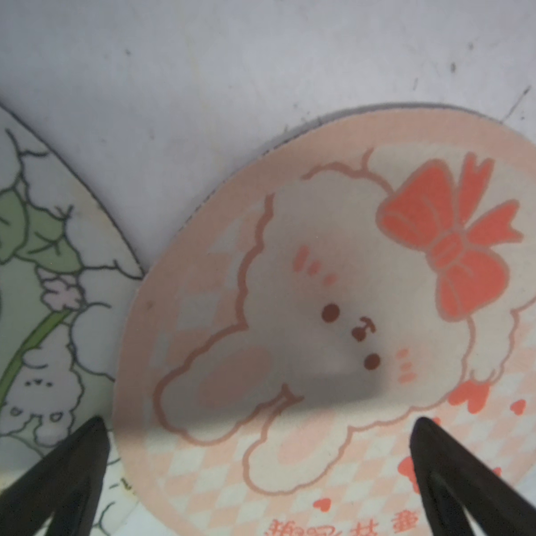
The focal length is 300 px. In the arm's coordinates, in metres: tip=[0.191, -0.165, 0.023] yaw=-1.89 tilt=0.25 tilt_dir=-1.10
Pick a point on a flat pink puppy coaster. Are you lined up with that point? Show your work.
Flat pink puppy coaster: at (352, 301)
Spot straight below the gripper: (262, 417)
Error right in the picture ≈ 0.029 m
Error up in the picture ≈ 0.038 m
Picture right, in the arm's axes = (cos(yaw), sin(yaw)) = (cos(-1.89), sin(-1.89)) = (-0.314, -0.949)
Picture up, in the arm's axes = (-sin(yaw), cos(yaw)) = (0.949, -0.314)
Move = error right × picture right + error up × picture up = 0.029 × (-0.314, -0.949) + 0.038 × (0.949, -0.314) = (0.027, -0.039) m
Goal = tip + move = (0.191, -0.165) + (0.027, -0.039) = (0.218, -0.204) m
Length of the move = √(0.027² + (-0.039)²) = 0.047 m
Lined up (within 0.02 m)? 0.047 ≥ 0.02, so no
